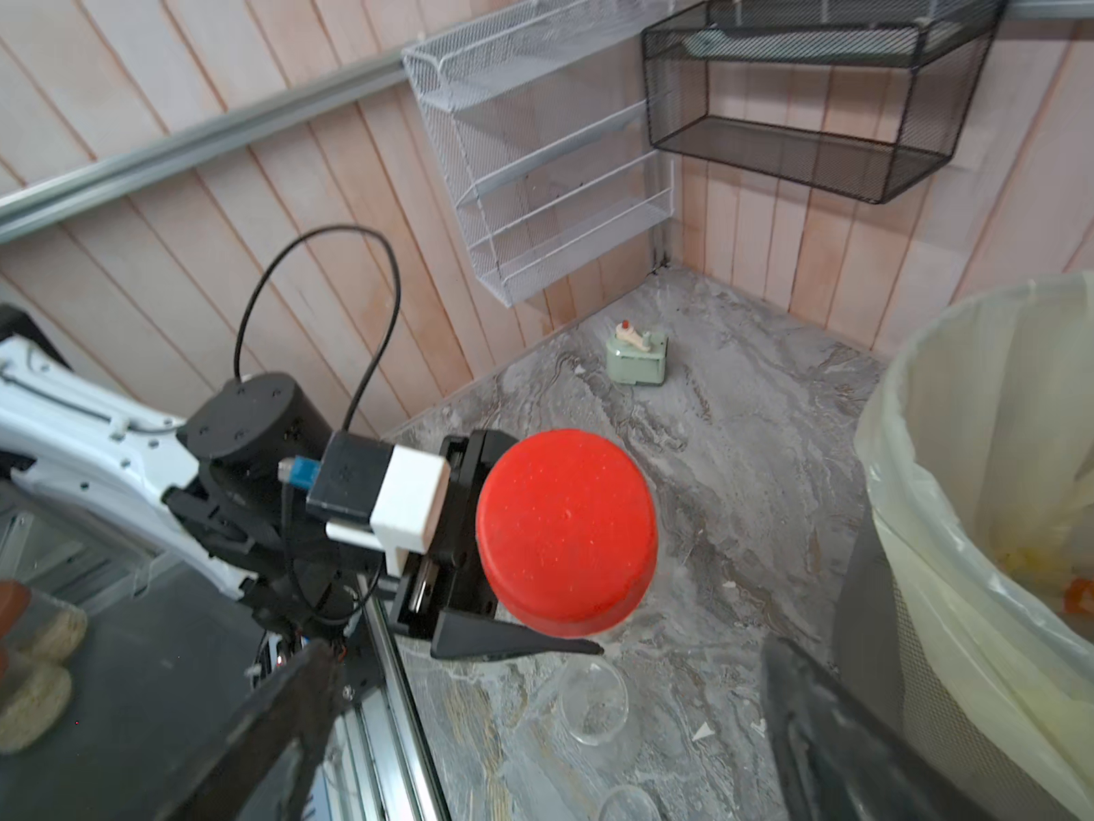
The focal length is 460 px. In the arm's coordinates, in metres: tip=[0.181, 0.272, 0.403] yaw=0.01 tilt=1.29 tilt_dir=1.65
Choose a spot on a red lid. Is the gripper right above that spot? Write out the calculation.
Red lid: at (567, 523)
Going straight down, the gripper lands: below the picture
Error right in the picture ~ -0.002 m
Error up in the picture ~ 0.052 m
Picture right, in the arm's axes = (cos(yaw), sin(yaw)) = (cos(0.01), sin(0.01)) = (1.000, 0.010)
Picture up, in the arm's axes = (-sin(yaw), cos(yaw)) = (-0.010, 1.000)
Move = error right * picture right + error up * picture up = -0.002 * (1.000, 0.010) + 0.052 * (-0.010, 1.000) = (-0.003, 0.052) m
New position = tip + move = (0.181, 0.272) + (-0.003, 0.052) = (0.178, 0.324) m
Distance to move = sqrt((-0.003)**2 + 0.052**2) = 0.052 m
Lined up (within 0.02 m)? 0.052 >= 0.02, so no
